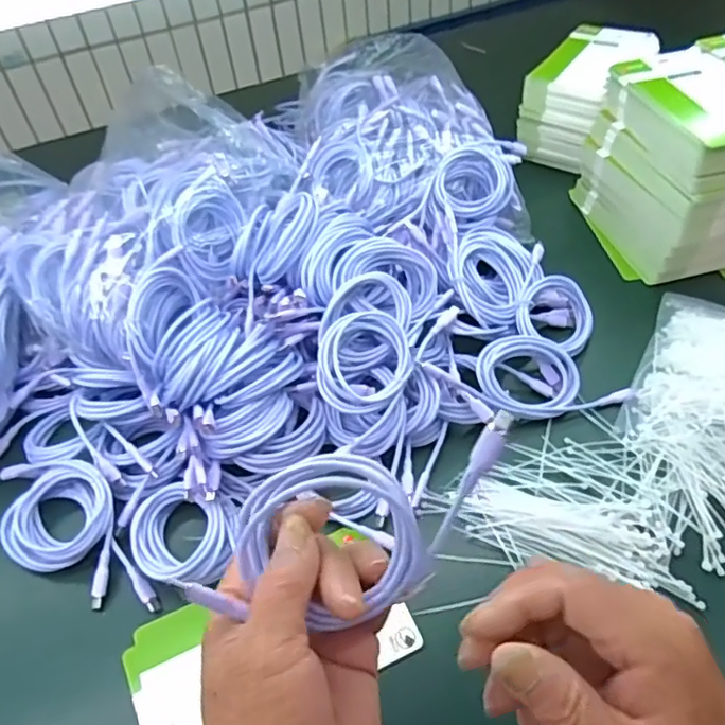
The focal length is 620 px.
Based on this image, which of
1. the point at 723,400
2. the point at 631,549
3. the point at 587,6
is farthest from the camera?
the point at 587,6

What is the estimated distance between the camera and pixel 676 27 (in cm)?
133.1

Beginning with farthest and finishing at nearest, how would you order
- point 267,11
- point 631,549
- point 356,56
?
point 356,56 > point 267,11 > point 631,549

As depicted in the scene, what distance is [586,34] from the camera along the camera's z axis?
82.4cm

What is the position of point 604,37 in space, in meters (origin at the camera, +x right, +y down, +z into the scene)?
(0.319, -0.427, 0.809)

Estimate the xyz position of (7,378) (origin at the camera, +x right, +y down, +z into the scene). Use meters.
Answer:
(-0.314, 0.015, 0.545)

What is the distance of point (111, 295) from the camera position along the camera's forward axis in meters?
0.509

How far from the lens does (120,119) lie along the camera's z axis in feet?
2.364

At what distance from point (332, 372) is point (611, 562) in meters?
0.246

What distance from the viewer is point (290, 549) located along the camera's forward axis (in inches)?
10.72

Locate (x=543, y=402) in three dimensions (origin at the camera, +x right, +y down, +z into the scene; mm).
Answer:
(160, 35, 545)

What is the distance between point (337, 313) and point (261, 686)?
13.03 inches

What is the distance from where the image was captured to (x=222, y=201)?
614mm

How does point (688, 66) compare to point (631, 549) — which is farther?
point (688, 66)

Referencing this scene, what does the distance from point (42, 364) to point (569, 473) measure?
47.8 cm

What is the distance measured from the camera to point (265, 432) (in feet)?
1.609

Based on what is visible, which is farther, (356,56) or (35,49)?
(356,56)

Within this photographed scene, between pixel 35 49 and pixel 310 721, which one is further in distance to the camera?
pixel 35 49

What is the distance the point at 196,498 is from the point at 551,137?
0.614m

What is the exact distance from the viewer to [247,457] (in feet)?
1.587

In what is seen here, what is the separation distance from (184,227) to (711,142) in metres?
0.470

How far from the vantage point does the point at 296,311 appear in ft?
1.652

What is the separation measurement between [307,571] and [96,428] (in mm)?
319
